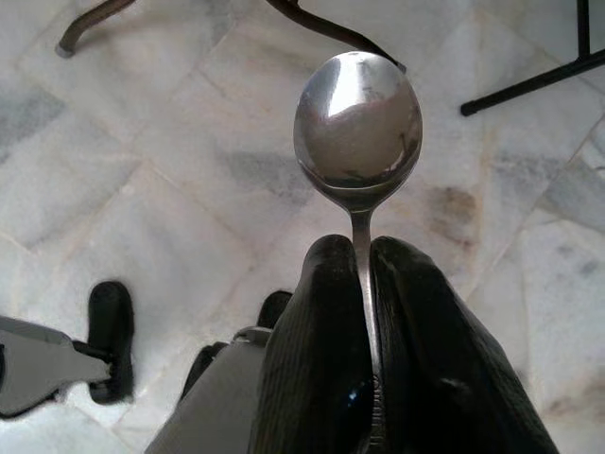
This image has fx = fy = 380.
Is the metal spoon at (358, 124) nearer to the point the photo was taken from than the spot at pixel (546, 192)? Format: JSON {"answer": true}
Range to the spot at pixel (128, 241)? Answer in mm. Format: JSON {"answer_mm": 661}
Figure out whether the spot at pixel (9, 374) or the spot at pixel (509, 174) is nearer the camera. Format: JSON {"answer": "spot at pixel (9, 374)"}
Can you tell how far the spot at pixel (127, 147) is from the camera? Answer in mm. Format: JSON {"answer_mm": 686}
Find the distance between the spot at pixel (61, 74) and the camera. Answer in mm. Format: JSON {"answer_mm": 705}
